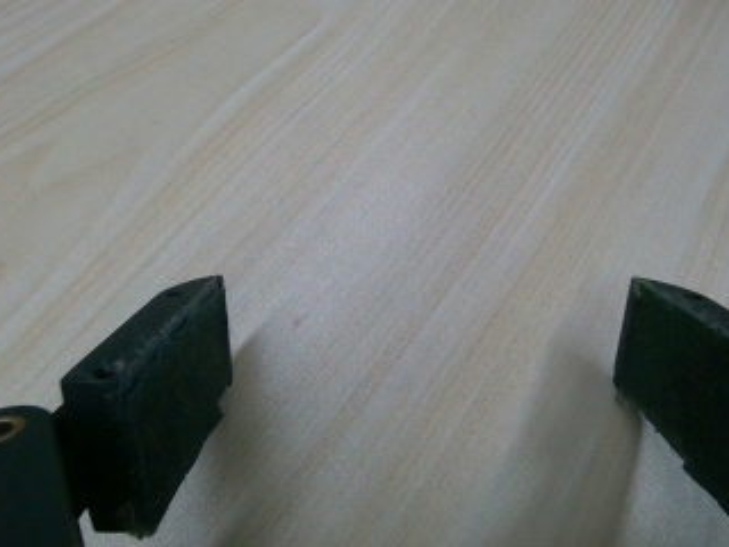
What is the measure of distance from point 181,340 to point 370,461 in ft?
0.145

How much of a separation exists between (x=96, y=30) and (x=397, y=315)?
135mm

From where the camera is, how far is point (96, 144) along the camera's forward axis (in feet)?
0.442

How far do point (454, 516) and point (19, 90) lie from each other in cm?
16.2

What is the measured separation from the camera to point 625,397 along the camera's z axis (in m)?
0.099

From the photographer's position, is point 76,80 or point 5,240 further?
point 76,80

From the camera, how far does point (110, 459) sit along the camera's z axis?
62mm

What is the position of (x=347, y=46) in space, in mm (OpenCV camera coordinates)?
(-5, -70, 152)

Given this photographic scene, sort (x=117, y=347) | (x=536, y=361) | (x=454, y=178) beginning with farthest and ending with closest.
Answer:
(x=454, y=178) > (x=536, y=361) > (x=117, y=347)

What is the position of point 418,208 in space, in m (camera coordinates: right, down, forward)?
(0.013, -0.016, 0.123)

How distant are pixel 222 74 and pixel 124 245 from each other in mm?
61

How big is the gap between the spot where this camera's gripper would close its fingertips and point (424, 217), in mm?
23

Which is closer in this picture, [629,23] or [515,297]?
[515,297]

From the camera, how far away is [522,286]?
4.42 inches

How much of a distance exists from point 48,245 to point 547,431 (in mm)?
120

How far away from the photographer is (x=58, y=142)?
13.5 centimetres

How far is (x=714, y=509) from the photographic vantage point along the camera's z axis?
0.293 ft

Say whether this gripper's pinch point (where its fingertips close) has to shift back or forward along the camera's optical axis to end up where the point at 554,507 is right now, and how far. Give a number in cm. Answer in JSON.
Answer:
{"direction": "back", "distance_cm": 2.3}

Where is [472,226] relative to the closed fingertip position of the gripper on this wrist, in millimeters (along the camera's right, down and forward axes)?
(13, -19, 7)

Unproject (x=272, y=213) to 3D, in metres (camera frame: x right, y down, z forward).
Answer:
(-0.023, -0.015, 0.123)

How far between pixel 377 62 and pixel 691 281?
10.4cm

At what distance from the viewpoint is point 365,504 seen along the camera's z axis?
9.2 cm

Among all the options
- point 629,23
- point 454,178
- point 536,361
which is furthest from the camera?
point 629,23

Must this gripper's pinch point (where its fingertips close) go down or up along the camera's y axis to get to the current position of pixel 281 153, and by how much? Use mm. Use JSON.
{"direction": "up", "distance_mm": 39}

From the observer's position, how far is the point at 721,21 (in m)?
0.156

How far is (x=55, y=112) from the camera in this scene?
0.461ft

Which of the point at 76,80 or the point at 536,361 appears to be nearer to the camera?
the point at 536,361
